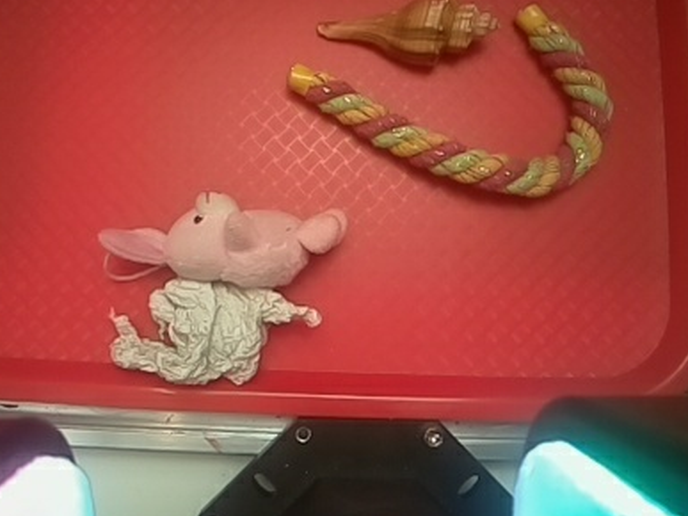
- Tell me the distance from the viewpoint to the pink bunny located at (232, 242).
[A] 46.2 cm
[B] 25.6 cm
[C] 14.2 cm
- [B]
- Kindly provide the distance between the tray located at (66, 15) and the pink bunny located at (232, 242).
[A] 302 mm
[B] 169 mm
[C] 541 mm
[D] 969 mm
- [B]
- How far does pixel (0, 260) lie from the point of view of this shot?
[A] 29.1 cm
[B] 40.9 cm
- [A]
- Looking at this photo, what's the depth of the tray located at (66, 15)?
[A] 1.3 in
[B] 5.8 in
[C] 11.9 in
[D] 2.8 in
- [C]
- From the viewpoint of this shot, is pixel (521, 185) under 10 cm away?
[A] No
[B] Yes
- [A]
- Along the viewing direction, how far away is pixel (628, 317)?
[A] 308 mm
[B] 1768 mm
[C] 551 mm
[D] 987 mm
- [A]
